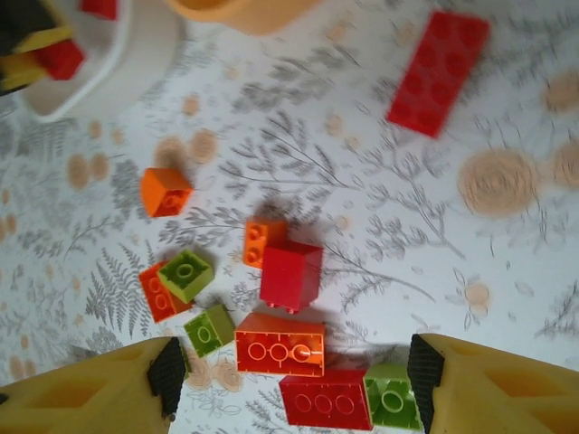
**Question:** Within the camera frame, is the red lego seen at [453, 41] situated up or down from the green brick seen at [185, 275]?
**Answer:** Up.

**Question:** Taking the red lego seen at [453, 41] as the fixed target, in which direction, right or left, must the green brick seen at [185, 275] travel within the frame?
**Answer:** Right.

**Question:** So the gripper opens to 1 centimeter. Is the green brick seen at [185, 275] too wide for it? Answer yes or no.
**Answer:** Yes.

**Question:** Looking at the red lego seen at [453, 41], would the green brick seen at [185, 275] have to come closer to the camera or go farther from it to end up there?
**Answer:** Closer.

